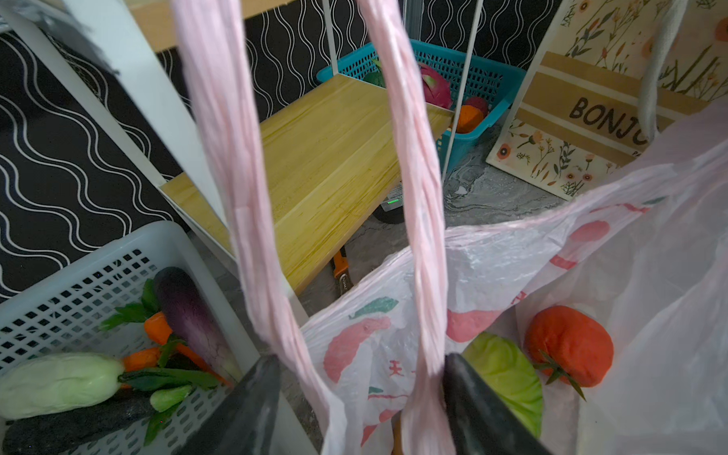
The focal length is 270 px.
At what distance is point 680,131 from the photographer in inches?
5.50

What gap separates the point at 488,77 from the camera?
54.8cm

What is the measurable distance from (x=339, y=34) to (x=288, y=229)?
0.49m

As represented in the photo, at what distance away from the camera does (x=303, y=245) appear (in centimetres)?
23.3

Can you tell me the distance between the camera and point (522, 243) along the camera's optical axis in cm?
15.5

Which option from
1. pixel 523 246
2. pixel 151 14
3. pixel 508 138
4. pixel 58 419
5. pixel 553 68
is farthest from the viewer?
pixel 508 138

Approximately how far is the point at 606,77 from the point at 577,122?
2.32 inches

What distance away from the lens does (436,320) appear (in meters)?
0.09

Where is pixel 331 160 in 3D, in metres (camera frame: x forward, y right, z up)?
(0.295, -0.036, 0.070)

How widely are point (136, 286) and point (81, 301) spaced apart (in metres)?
0.05

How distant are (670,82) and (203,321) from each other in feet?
1.96

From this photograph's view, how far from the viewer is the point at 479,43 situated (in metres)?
0.63

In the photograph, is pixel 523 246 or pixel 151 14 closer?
pixel 151 14

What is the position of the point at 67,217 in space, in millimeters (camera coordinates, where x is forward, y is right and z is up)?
(351, -389, 13)

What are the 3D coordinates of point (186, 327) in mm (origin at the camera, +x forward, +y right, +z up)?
(294, -192, -99)

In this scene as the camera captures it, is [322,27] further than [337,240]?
Yes

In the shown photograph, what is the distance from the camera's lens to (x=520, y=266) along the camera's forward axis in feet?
0.53

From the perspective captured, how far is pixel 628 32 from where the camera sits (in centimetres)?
32.0

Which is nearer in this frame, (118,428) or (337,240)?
(337,240)

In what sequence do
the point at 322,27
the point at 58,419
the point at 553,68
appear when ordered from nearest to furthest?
the point at 58,419, the point at 553,68, the point at 322,27

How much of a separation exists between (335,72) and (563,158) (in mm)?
386

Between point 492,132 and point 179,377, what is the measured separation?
645 millimetres

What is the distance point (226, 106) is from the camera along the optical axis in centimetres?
6.6
